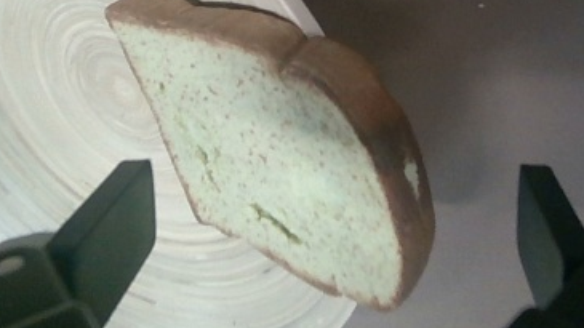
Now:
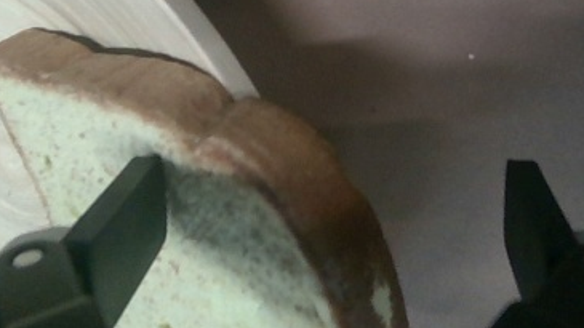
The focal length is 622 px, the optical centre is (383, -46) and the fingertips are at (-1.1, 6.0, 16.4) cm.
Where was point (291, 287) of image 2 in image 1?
[349, 162]
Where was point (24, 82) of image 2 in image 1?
[147, 27]
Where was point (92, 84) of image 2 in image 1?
[202, 27]
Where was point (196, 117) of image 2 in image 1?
[281, 49]
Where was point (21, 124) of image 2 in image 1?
[141, 59]
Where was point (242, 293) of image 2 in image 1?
[314, 171]
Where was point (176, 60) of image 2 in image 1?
[262, 10]
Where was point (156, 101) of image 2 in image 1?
[252, 38]
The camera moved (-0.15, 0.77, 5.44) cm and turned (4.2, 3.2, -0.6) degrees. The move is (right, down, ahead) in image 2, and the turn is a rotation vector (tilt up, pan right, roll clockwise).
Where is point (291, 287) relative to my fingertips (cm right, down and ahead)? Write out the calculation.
In image 1: (349, 162)
Lens distortion: small
With the camera's turn undone = (349, 162) rotated by (-4.2, -3.2, 0.6) degrees = (310, 215)
Parallax in y = 215 − 287 = -72 px
Pixels from centre = 215 − (-46) = 261 px
Depth = (focal length × move down − pixels from centre × move ahead) / parallax = (622 × 0.77 − 261 × 5.44) / (-72) = (478.94 − 1419.84) / (-72) = -940.9 / (-72) = 13.1 cm
Right of the camera = (x − centre x) × depth / focal length = (291 − 383) × 13.1 / 622 = -1.9 cm
Down from the camera = (y − centre y) × depth / focal length = (287 − (-46)) × 13.1 / 622 = 7.0 cm
From the fingertips = (right, down, depth) − fingertips = (-1.9, 7.0, 13.1) − (-1.1, 6.0, 16.4) = (-0.8, 1.0, -3.3) cm
Is that point where the fingertips would close? maybe
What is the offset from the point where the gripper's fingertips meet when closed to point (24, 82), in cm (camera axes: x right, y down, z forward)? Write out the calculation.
In image 1: (147, 27)
Lens distortion: small
With the camera's turn undone = (147, 27) rotated by (-4.2, -3.2, 0.6) degrees = (102, 73)
Parallax in x = 102 − 24 = 78 px
Pixels from centre = 102 − 383 = -281 px
Depth = (focal length × move right − pixels from centre × move ahead) / parallax = (622 × (-0.15) − (-281) × 5.44) / 78 = (-93.3 − (-1528.64)) / 78 = 1435.34 / 78 = 18.4 cm
Right of the camera ≈ -10.7 cm
Down from the camera ≈ 3.9 cm
From the fingertips = (right, down, depth) − fingertips = (-10.7, 3.9, 18.4) − (-1.1, 6.0, 16.4) = (-9.6, -2.1, 2.0) cm
Is that point where the fingertips would close? no
